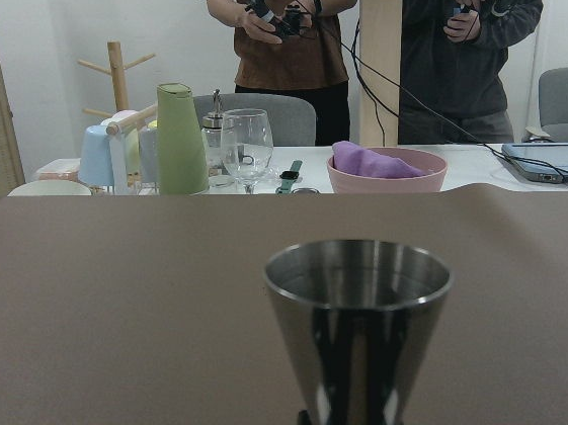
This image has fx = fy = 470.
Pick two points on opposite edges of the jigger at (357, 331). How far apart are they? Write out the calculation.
Physical size ≈ 6.3 cm
Edge pixels: (280, 331), (432, 331)
Size in the image = 432 - 280 = 152 px
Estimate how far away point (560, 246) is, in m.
0.453
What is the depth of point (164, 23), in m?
2.335
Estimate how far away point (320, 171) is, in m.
1.063
